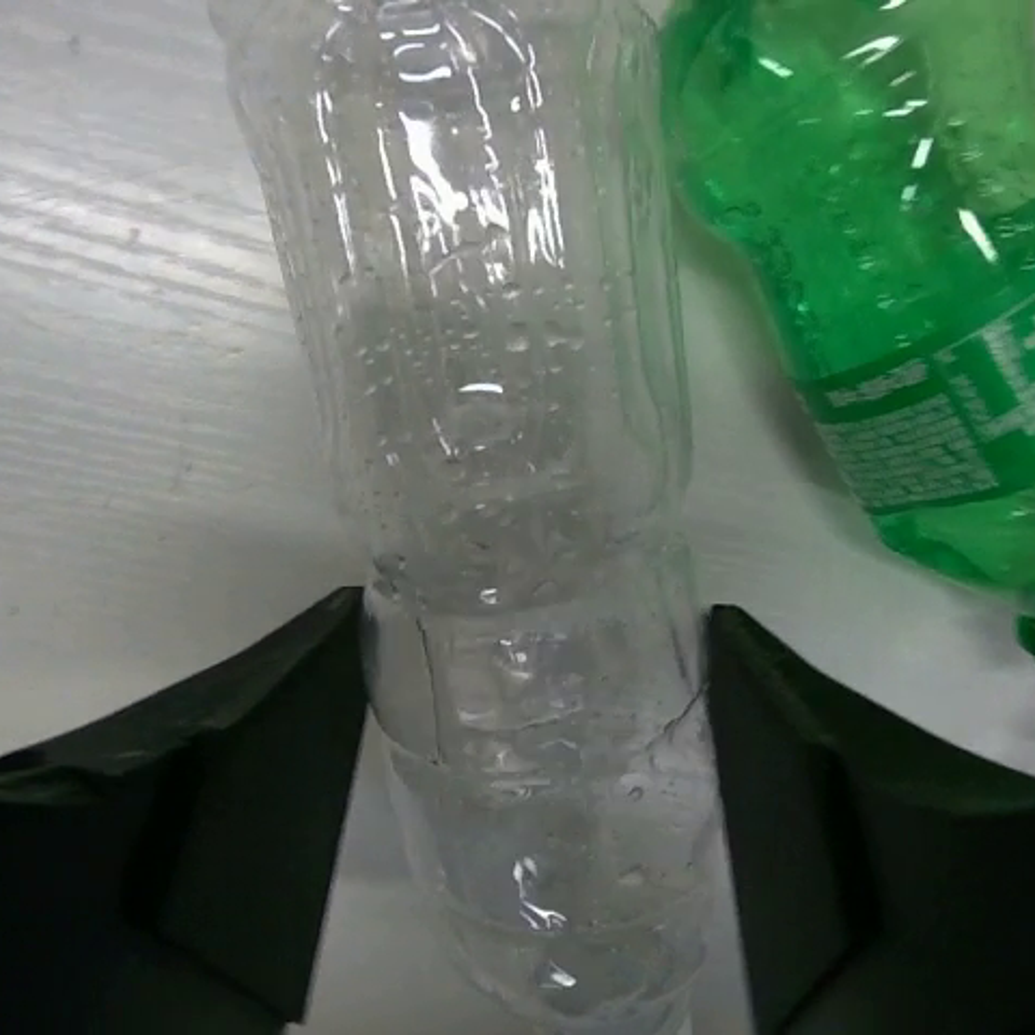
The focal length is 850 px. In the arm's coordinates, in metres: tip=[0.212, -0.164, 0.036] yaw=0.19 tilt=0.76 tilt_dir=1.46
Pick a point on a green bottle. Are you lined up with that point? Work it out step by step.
Green bottle: at (986, 361)
Going straight down, the gripper lands at: (522, 602)
Error right in the image: about 0.065 m
Error up in the image: about 0.045 m
Image right, in the arm's axes = (cos(yaw), sin(yaw)) = (cos(0.19), sin(0.19)) = (0.982, 0.189)
Image up, in the arm's axes = (-sin(yaw), cos(yaw)) = (-0.189, 0.982)
Move = error right * image right + error up * image up = 0.065 * (0.982, 0.189) + 0.045 * (-0.189, 0.982) = (0.055, 0.056) m
Target = tip + move = (0.212, -0.164) + (0.055, 0.056) = (0.267, -0.108) m
Length of the move = sqrt(0.055^2 + 0.056^2) = 0.078 m
Lined up (within 0.02 m)? 0.078 >= 0.02, so no
